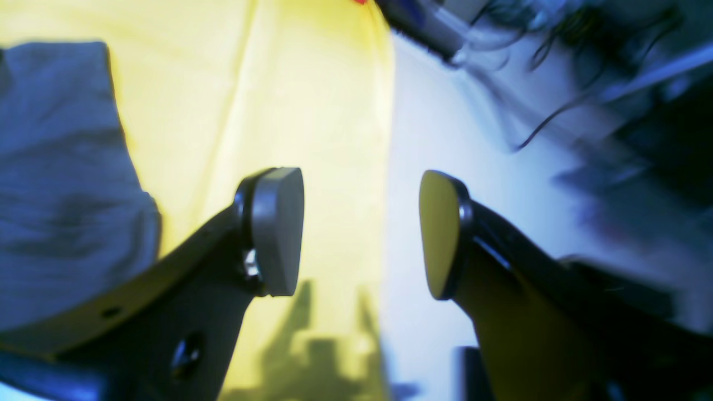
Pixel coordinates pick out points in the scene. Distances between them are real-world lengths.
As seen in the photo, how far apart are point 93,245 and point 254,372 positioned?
0.566 ft

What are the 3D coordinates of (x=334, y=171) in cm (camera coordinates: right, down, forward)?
(-2.8, -3.6, 37.9)

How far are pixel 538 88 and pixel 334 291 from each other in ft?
2.319

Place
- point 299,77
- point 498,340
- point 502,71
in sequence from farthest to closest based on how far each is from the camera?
point 502,71, point 299,77, point 498,340

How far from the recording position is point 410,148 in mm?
457

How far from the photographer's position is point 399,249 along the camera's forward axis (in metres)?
0.389

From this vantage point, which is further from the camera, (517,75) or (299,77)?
(517,75)

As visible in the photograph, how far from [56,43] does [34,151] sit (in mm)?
105

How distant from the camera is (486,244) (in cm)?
7.7

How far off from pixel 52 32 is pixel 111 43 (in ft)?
0.144

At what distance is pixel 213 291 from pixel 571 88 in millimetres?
1024

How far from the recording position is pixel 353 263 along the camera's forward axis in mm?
353

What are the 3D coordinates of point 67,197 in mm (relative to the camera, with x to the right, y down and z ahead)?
(-237, -3, 247)

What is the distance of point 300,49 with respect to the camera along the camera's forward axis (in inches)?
16.03

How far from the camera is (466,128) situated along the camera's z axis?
53.9cm

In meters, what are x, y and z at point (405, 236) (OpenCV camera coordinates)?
(0.063, 0.046, 0.399)

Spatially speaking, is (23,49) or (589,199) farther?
(589,199)

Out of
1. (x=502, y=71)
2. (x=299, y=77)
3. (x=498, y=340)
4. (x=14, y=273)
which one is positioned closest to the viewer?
(x=498, y=340)

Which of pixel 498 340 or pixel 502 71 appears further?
pixel 502 71

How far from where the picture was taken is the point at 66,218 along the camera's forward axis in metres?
0.244

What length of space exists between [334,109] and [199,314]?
1.213 feet

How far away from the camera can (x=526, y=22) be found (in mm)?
795

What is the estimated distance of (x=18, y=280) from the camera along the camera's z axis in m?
0.221
